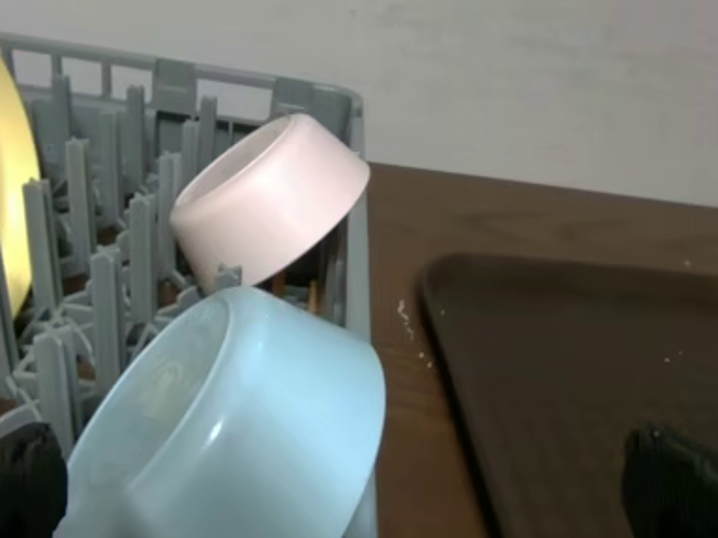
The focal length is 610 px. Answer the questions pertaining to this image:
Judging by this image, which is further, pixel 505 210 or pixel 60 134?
pixel 505 210

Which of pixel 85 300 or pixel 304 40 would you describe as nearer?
pixel 85 300

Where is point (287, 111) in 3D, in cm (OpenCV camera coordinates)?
(-5.5, -12.1, 46.2)

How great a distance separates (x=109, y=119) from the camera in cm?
45.4

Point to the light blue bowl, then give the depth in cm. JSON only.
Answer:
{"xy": [239, 433], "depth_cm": 15.3}

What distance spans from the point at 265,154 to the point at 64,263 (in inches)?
6.07

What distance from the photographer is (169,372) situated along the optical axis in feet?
0.612

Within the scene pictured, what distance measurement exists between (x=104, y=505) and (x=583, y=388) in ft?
0.967

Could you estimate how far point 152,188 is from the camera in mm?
452

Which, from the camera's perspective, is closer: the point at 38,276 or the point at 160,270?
the point at 38,276

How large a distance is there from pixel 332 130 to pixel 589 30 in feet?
0.896

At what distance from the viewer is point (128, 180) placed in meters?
0.466

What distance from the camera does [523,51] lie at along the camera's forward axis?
56.5 centimetres

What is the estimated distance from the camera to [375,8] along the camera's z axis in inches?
21.14

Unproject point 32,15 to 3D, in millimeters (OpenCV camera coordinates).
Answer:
(-293, -227, 523)

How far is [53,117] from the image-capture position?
0.456 m

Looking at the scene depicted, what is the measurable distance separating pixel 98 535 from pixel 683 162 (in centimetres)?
65.2

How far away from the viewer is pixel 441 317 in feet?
1.330
